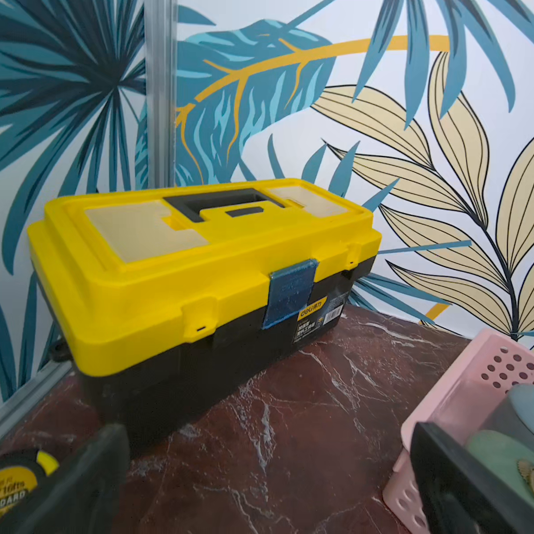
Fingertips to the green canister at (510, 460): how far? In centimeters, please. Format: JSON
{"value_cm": 25.3}
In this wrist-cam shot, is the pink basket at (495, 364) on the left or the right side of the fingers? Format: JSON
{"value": "right"}
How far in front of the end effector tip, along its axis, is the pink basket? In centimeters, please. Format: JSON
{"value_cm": 23.4}
